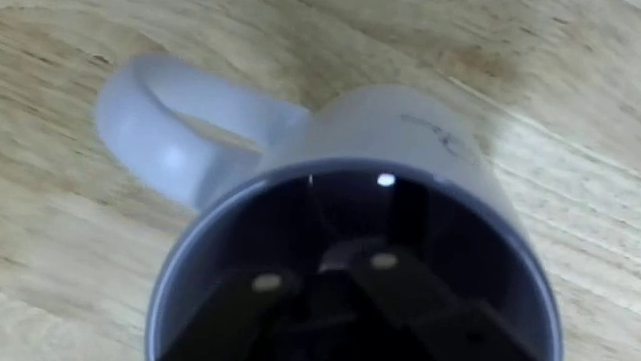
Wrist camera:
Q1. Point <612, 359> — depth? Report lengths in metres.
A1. About 0.285 m.

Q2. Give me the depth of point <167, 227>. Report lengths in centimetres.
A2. Roughly 29.2 cm.

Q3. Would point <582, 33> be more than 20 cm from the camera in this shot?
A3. yes

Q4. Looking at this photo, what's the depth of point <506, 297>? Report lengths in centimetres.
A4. That's 17.8 cm.

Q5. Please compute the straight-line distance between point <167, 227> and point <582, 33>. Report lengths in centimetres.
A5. Somewhere around 17.0 cm.

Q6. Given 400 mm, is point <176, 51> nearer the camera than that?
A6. yes

